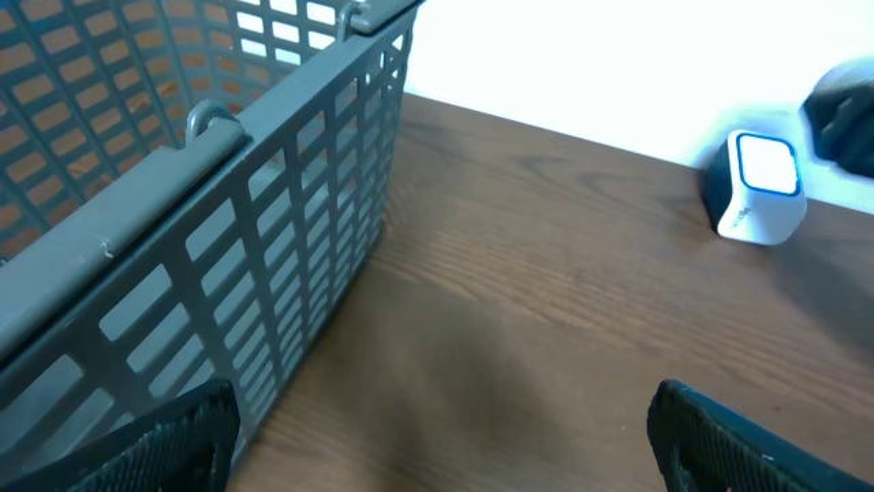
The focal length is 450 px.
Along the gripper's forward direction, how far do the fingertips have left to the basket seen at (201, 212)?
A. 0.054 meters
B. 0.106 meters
A.
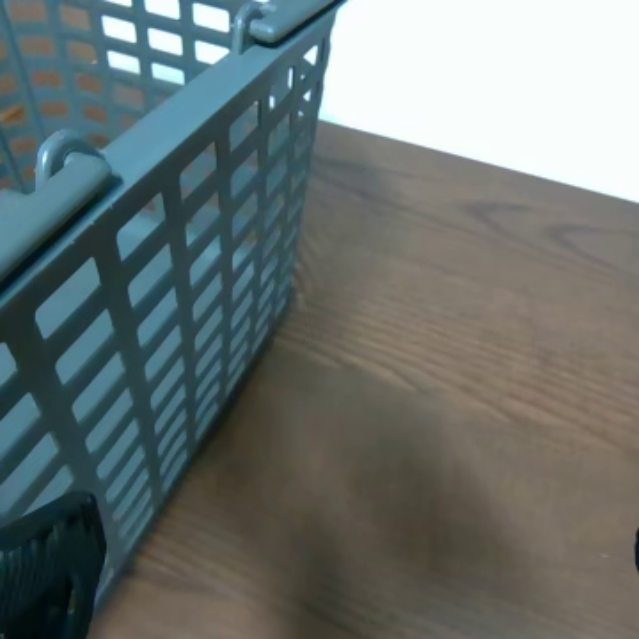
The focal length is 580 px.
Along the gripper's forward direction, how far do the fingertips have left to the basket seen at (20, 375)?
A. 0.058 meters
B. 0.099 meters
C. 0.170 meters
A.
